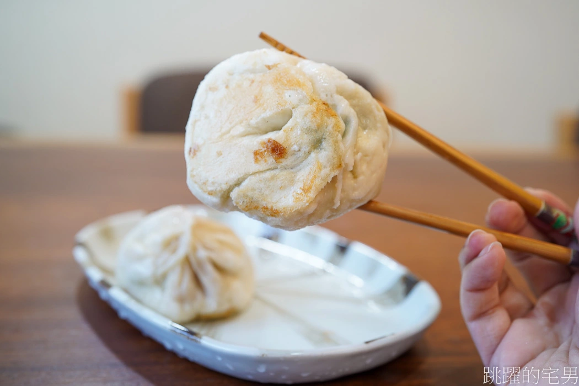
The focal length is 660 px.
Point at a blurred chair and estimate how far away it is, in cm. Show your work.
Location: (177, 102)
Edge pixels: (124, 107), (379, 89)
Apparent size = √((379 - 124)² + (107 - 89)²) = 256 px
Physical size ≈ 46.0 cm
Distance = focal length · physical size / apparent size = 660 · 46.0 / 256 = 118.6 cm
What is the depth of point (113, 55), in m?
1.45
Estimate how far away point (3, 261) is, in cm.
57.6
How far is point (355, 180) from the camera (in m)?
0.40
